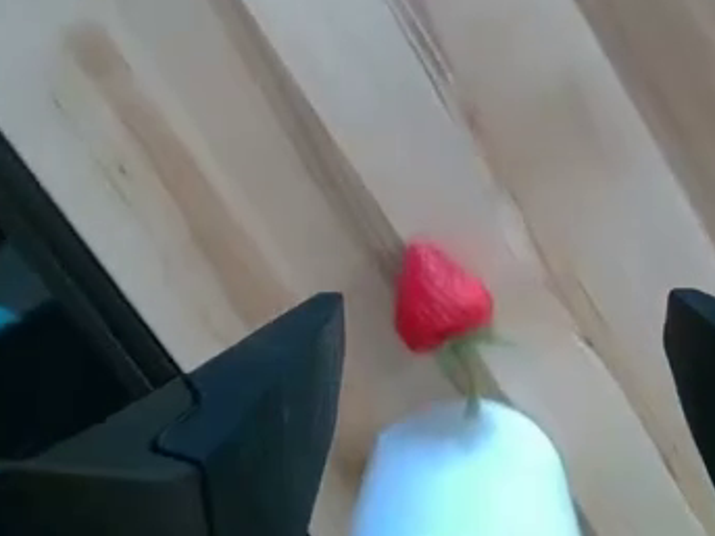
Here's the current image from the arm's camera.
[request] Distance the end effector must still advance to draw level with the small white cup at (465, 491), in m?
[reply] 0.052 m.
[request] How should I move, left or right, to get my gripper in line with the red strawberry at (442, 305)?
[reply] Left.
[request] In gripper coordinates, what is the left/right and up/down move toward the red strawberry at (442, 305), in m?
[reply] 0.014 m left; 0.048 m down.
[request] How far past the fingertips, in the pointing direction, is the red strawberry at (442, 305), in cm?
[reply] 8.6 cm.
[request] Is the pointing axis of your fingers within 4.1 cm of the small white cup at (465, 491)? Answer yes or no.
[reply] No.
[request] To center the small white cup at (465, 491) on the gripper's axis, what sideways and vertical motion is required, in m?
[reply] 0.007 m left; 0.088 m down.
